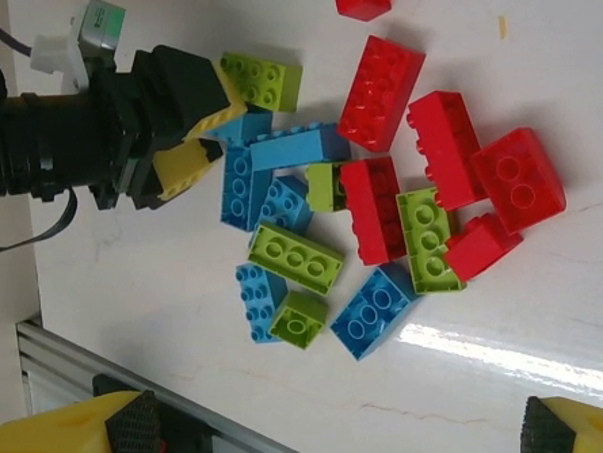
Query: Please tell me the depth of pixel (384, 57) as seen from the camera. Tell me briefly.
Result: Pixel (384, 57) lies at roughly 12 inches from the camera.
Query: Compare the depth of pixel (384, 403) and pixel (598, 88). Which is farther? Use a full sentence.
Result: Of pixel (384, 403) and pixel (598, 88), the one with the larger depth is pixel (384, 403).
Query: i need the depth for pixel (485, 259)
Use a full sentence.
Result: The distance between the camera and pixel (485, 259) comes out to 11 inches.
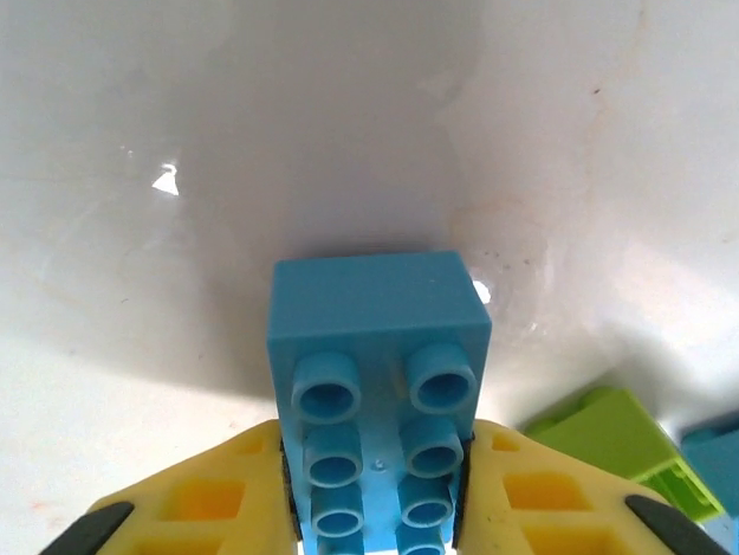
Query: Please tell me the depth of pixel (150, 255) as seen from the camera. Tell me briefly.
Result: Pixel (150, 255) lies at roughly 3 inches from the camera.
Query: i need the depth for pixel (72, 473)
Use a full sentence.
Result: The distance between the camera and pixel (72, 473) comes out to 4 inches.
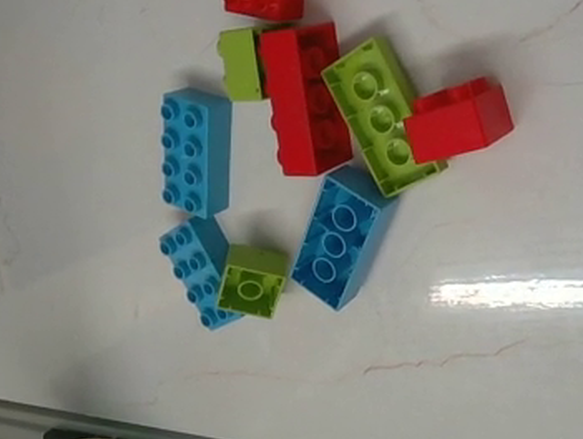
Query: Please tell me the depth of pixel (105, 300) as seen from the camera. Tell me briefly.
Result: Pixel (105, 300) lies at roughly 19 inches from the camera.
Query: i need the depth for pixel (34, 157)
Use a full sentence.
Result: The distance between the camera and pixel (34, 157) comes out to 19 inches.
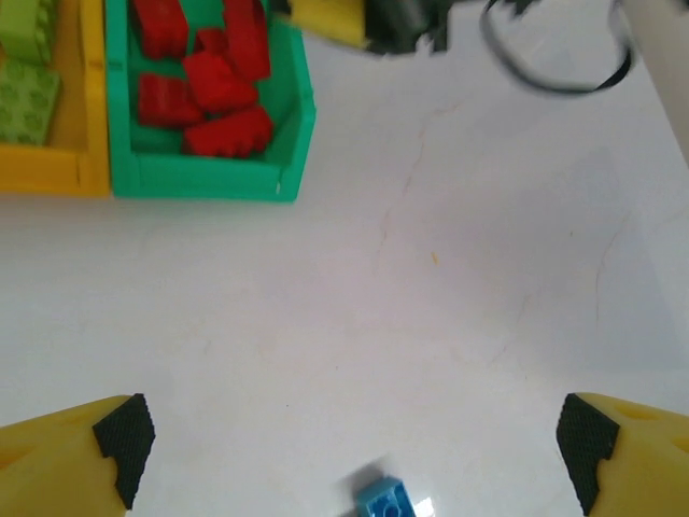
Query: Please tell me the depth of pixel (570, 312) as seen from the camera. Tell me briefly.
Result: Pixel (570, 312) lies at roughly 17 inches from the camera.
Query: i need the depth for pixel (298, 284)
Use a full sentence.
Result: The distance between the camera and pixel (298, 284) comes out to 13 inches.
